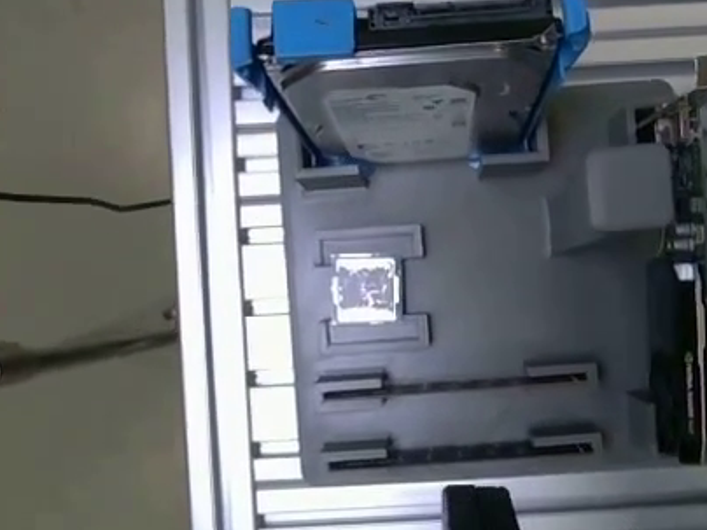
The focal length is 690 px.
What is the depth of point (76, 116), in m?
1.169
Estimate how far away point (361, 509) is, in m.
0.380
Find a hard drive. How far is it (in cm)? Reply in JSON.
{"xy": [385, 83], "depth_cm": 24.7}
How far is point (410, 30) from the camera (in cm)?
22.7
